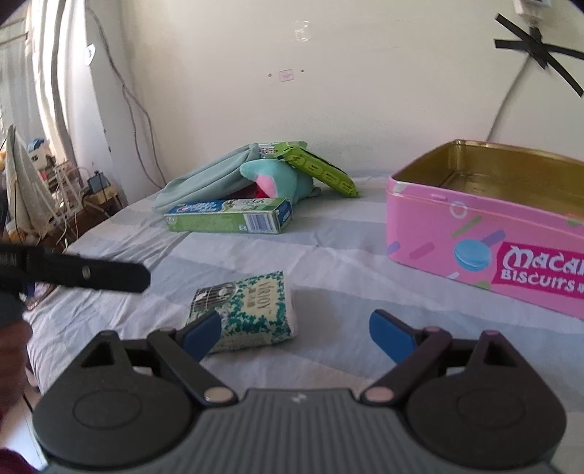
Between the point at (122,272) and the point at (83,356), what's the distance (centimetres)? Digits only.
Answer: 7.3
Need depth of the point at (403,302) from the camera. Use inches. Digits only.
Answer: 7.3
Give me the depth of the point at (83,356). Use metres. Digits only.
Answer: 0.060
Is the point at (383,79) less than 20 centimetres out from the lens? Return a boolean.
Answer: false
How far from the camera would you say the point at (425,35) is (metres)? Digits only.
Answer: 0.322
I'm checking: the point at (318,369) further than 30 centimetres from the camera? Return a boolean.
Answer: false
